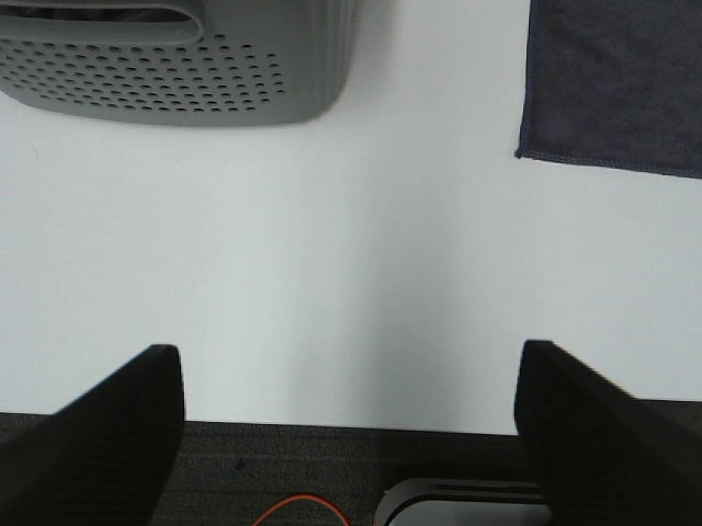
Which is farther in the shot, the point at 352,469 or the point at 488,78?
the point at 352,469

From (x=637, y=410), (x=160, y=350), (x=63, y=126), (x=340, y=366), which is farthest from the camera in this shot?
(x=63, y=126)

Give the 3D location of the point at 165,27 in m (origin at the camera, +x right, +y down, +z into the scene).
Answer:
(-0.079, -0.091, 0.235)

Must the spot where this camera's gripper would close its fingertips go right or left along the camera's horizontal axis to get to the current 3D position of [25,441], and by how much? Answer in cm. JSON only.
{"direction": "left", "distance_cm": 4.7}

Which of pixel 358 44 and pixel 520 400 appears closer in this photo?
pixel 520 400

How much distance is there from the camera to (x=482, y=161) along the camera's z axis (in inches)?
14.25

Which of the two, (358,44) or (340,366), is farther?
(358,44)

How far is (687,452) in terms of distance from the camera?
76 mm

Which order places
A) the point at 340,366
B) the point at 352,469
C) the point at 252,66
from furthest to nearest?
the point at 352,469 → the point at 340,366 → the point at 252,66

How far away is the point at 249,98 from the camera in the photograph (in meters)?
0.307

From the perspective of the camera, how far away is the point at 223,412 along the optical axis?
12.92 inches

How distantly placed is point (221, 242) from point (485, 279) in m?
0.171

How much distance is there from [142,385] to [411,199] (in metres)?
0.275

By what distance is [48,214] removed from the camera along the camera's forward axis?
1.155 feet

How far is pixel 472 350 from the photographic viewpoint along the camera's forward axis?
0.337 m

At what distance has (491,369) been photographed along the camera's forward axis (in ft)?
1.099

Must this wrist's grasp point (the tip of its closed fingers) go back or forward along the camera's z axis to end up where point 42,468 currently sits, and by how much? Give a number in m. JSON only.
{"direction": "back", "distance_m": 0.049}

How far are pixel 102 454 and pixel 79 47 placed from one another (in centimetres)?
22.7

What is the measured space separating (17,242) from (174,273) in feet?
0.337

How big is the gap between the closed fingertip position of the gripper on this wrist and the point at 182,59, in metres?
0.203

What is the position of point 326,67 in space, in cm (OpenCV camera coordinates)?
(-1.3, -9.6, 30.2)

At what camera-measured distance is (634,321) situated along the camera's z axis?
342 mm

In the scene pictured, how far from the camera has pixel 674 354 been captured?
1.111ft

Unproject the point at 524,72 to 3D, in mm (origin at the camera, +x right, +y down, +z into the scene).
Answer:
(121, -114, 374)

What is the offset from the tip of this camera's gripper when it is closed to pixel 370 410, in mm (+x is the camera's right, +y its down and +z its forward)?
(13, 72, 209)

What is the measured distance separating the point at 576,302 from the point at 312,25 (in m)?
0.232

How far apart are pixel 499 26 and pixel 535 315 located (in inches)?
7.90
